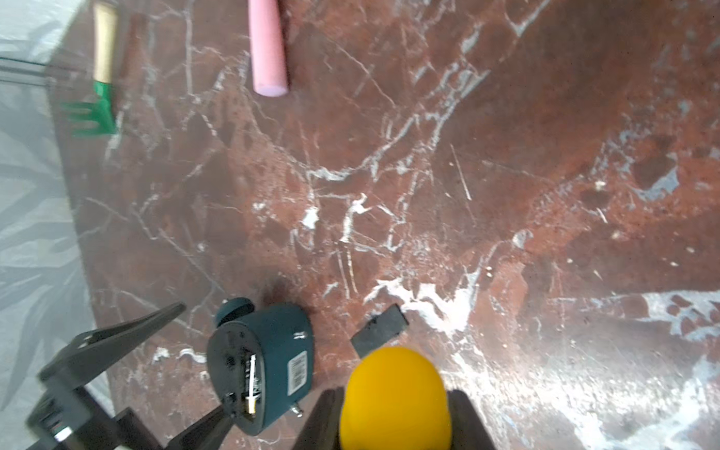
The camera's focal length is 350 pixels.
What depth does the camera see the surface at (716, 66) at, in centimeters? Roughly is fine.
14 cm
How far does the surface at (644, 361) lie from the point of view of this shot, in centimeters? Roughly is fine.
17 cm
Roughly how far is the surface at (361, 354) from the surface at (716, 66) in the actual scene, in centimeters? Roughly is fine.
27 cm
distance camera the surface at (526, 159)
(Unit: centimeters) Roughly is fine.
19 cm
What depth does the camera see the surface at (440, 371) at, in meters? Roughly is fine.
0.24 m
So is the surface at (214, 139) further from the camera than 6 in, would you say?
yes
